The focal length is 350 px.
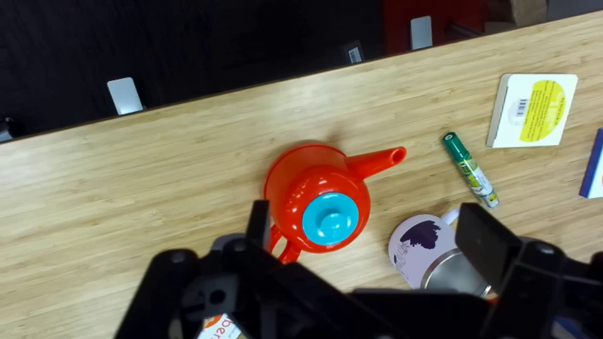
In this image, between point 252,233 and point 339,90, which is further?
point 339,90

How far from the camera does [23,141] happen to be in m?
0.345

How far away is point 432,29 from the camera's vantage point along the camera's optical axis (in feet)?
4.751

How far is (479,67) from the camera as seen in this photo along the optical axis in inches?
16.29

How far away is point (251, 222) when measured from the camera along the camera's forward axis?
0.133 metres

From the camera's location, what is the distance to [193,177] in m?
0.389

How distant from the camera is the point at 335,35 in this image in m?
1.367

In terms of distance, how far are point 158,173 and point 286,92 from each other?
16.7 centimetres

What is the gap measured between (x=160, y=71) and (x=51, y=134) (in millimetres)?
1011

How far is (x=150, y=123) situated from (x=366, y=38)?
1.221m

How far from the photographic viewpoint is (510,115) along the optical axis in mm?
433

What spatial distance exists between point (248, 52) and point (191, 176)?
1.035m

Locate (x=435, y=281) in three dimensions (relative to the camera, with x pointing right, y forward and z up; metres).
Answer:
(0.152, 0.394, -0.127)

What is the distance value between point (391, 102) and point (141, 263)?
0.353 m

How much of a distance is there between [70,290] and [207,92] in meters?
1.029

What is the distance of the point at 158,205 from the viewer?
0.393m

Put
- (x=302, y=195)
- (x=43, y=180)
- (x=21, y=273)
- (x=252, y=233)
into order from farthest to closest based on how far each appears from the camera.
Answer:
1. (x=21, y=273)
2. (x=43, y=180)
3. (x=302, y=195)
4. (x=252, y=233)

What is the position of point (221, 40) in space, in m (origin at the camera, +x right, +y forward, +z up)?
(-0.297, 1.278, 0.481)

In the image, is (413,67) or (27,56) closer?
(413,67)

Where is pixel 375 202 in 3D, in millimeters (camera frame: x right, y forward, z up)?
(97, 451, -42)

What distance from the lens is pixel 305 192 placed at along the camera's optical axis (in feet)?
1.097

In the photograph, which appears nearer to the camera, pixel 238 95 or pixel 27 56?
pixel 238 95

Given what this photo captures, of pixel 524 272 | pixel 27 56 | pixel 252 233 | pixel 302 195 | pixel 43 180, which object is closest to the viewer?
pixel 524 272
